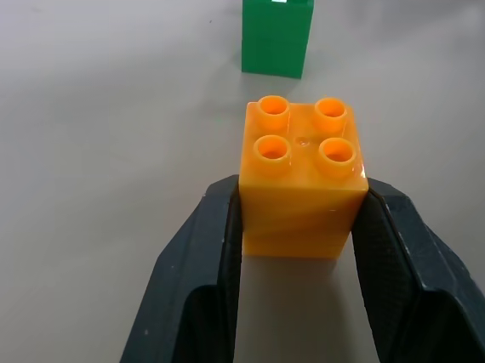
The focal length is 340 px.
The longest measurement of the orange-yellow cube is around 46 millimetres.
